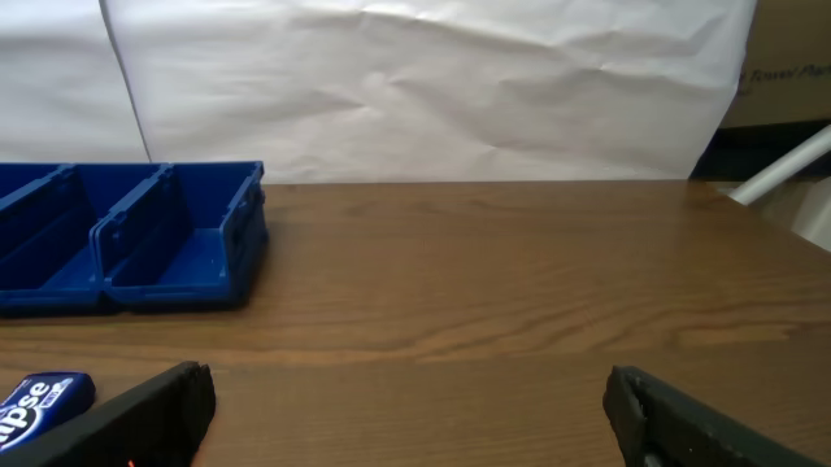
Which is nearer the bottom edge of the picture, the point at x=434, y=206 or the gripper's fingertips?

the gripper's fingertips

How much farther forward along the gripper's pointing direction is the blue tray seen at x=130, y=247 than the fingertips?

24.0 cm

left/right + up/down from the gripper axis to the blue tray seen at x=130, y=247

24.9 cm to the left, then 10.7 cm down

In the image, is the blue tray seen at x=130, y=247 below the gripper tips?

no

